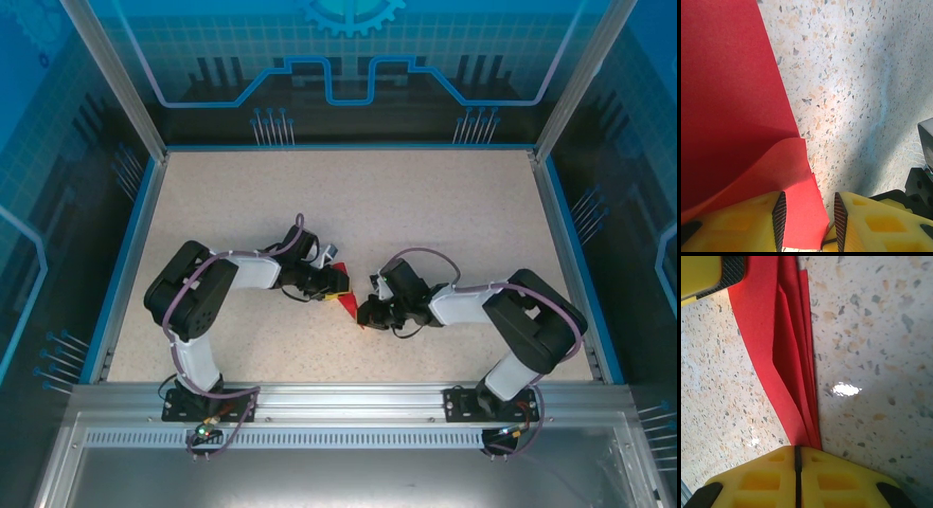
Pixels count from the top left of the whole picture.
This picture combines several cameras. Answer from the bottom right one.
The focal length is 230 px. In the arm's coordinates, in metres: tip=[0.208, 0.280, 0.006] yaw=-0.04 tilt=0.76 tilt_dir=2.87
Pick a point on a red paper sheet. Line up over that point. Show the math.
Red paper sheet: at (783, 341)
Spot straight below the gripper: (802, 455)
Error right in the image ≈ -0.005 m
Error up in the image ≈ 0.047 m
Image right, in the arm's axes = (cos(yaw), sin(yaw)) = (cos(-0.04), sin(-0.04)) = (0.999, -0.040)
Image up, in the arm's axes = (-sin(yaw), cos(yaw)) = (0.040, 0.999)
Move = error right * image right + error up * image up = -0.005 * (0.999, -0.040) + 0.047 * (0.040, 0.999) = (-0.003, 0.047) m
New position = tip + move = (0.208, 0.280) + (-0.003, 0.047) = (0.205, 0.327) m
Distance to move = sqrt((-0.003)^2 + 0.047^2) = 0.047 m
Lined up already (within 0.02 m)? 0.047 >= 0.02, so no
